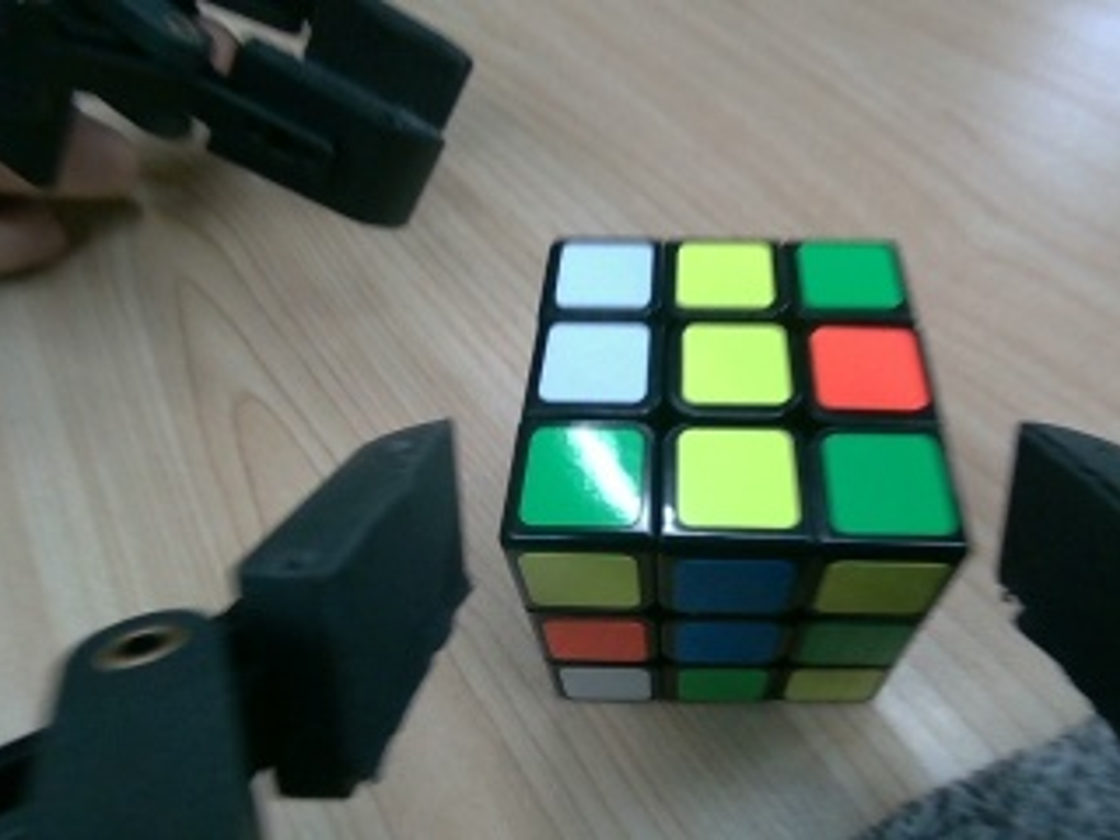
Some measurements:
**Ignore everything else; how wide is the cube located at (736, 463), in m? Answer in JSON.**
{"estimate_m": 0.053}

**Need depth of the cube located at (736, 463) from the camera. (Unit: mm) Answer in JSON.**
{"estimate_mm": 93}

